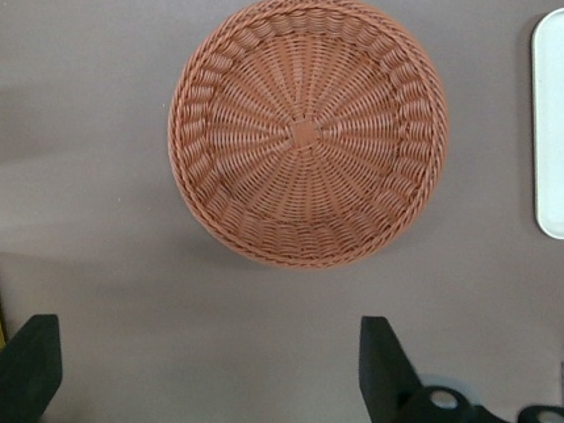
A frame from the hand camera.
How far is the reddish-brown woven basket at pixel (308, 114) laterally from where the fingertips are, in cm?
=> About 7.7 centimetres to the right, I think.
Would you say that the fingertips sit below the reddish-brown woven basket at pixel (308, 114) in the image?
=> Yes.
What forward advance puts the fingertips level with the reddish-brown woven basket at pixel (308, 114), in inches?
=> It's 16.5 inches.
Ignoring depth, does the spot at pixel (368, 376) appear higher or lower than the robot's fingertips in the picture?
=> The spot at pixel (368, 376) is lower in the picture.
